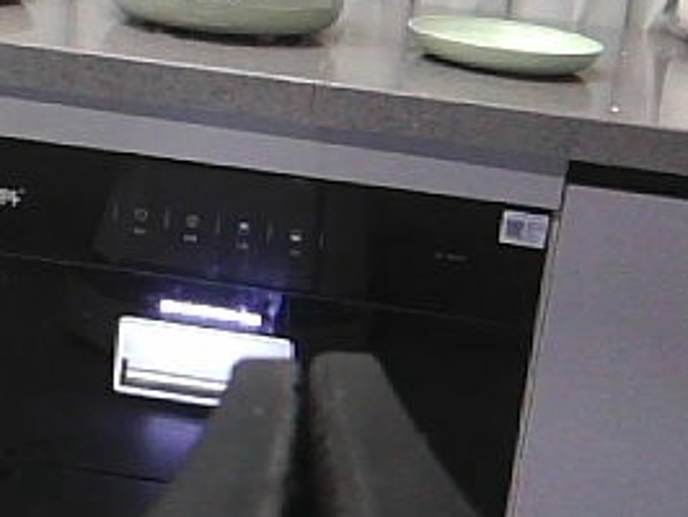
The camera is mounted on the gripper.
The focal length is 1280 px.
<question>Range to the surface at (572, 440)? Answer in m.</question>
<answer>approximately 1.196 metres</answer>
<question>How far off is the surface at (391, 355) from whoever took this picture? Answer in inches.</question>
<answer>approximately 46.7 inches</answer>
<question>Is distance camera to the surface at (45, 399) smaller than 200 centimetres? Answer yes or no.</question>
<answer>yes</answer>
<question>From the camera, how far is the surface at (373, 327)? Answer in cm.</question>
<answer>approximately 117.8 centimetres</answer>
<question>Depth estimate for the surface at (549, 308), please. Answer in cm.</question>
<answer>approximately 115.6 centimetres</answer>
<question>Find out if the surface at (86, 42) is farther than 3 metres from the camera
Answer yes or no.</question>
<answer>no</answer>
